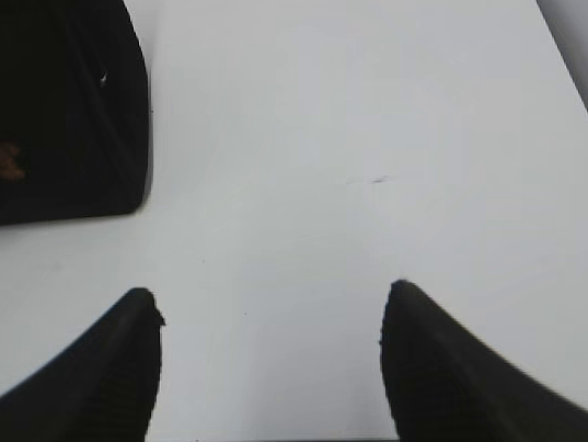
Input: Of the spot at pixel column 308, row 7 and the spot at pixel column 131, row 301, is the latter farther from the camera?
Output: No
Input: Of the spot at pixel column 280, row 122 and the spot at pixel column 31, row 105, is the latter farther from the camera?
Output: No
